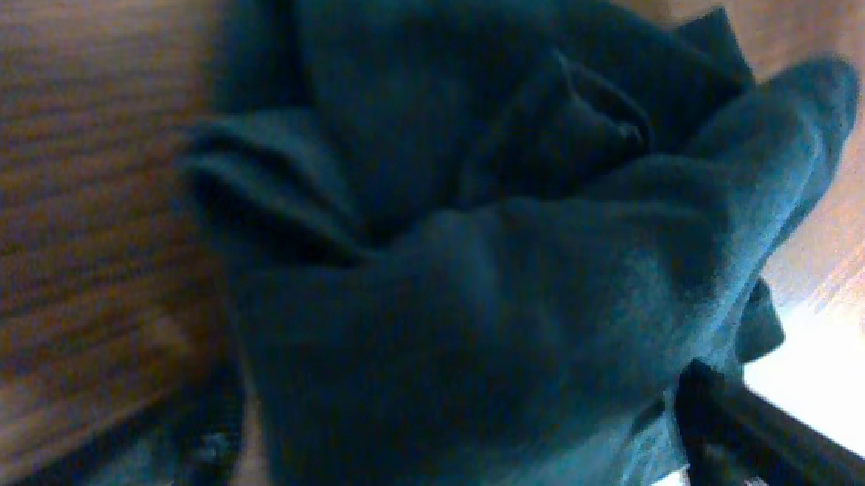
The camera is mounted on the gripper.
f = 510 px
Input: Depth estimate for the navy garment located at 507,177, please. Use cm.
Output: 12.3 cm
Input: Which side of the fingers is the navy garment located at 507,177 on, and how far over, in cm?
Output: right by 1.2 cm
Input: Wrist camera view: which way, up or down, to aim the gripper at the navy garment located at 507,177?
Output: up
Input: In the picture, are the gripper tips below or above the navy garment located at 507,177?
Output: below
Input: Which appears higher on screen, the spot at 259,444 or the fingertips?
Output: the fingertips
